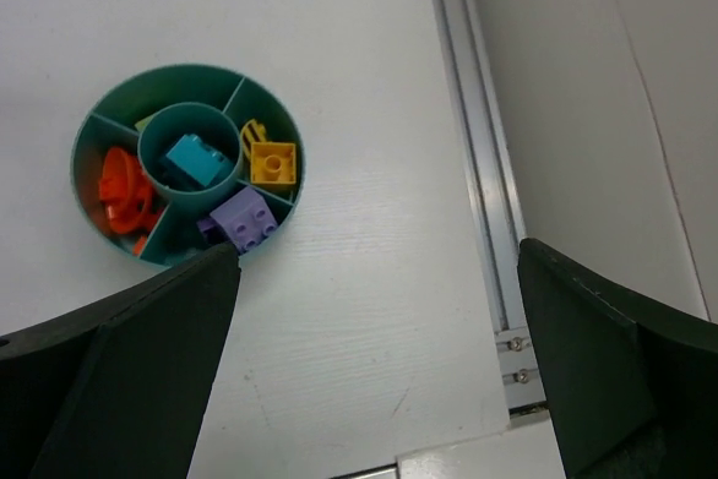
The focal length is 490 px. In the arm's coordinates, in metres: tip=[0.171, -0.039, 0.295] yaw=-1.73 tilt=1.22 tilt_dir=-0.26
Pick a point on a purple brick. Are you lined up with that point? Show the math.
Purple brick: pixel (246, 221)
Spot straight below the gripper: (299, 319)
Offset right in the picture ≈ -0.045 m
Offset up in the picture ≈ 0.054 m
Picture right, in the arm's axes = (cos(yaw), sin(yaw)) = (cos(-1.73), sin(-1.73)) = (-0.159, -0.987)
Picture up, in the arm's axes = (-sin(yaw), cos(yaw)) = (0.987, -0.159)
Move = offset right × picture right + offset up × picture up = -0.045 × (-0.159, -0.987) + 0.054 × (0.987, -0.159) = (0.060, 0.036) m
Goal = tip + move = (0.171, -0.039) + (0.060, 0.036) = (0.231, -0.003) m
Distance to move = √(0.060² + 0.036²) = 0.070 m
Lined up (within 0.02 m)? 0.070 ≥ 0.02, so no
